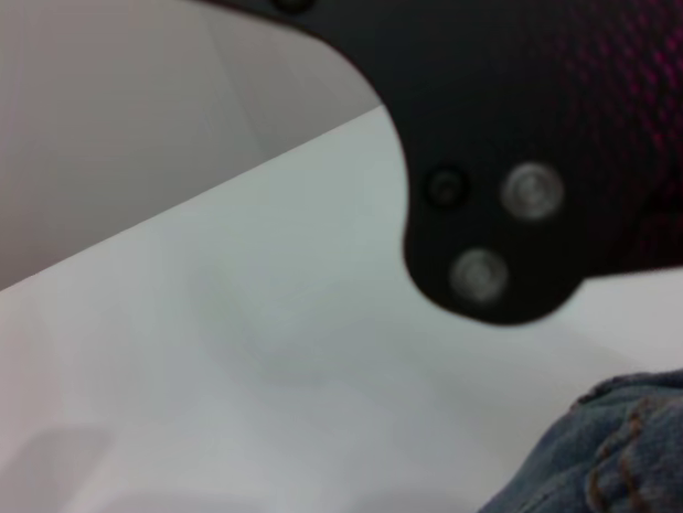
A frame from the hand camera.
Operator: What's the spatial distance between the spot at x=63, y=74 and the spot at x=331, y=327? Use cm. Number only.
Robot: 51.1
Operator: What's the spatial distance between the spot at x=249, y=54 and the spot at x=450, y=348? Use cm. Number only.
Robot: 54.5
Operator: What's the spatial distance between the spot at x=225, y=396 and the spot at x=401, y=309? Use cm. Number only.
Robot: 12.5
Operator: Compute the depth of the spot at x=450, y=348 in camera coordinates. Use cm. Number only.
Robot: 39.2
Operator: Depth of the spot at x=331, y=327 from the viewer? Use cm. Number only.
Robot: 44.5
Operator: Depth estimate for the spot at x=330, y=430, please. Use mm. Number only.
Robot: 367
